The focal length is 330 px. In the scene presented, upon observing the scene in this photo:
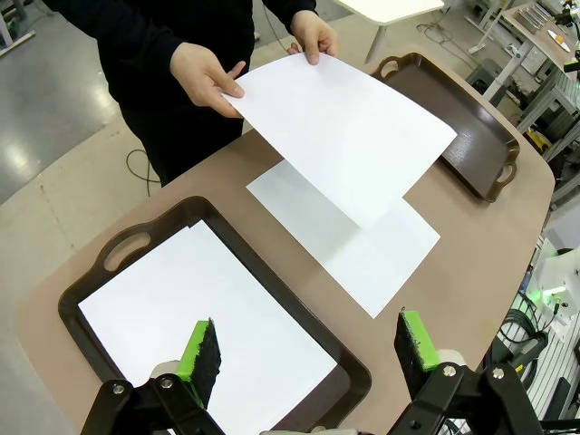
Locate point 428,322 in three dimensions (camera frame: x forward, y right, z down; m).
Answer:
(0.505, 0.224, 0.148)

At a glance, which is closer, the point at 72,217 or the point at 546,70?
the point at 72,217

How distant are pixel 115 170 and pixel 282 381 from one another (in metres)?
1.447

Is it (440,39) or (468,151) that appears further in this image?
(440,39)

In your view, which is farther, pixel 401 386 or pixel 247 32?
pixel 247 32

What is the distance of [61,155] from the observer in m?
1.422

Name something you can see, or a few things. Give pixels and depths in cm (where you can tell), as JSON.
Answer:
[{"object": "trayed sheet", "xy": [182, 300], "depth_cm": 44.4}, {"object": "lifted sheet", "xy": [344, 127]}, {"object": "table sheet", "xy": [381, 263], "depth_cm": 52.8}]

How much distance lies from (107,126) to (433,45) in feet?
8.946

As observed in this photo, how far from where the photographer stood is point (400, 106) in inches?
16.18

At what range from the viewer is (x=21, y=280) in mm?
1163

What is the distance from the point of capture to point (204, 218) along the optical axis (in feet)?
1.619

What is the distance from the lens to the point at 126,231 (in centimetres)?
44.4

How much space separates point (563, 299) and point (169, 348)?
0.965 metres

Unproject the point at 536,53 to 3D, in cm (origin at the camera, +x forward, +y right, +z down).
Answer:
(259.4, 277.1, -208.7)

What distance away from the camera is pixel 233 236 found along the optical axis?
0.483 m

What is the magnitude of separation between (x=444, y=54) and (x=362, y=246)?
2.803 m

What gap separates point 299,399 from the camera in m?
0.422

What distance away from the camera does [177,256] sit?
46.6 centimetres
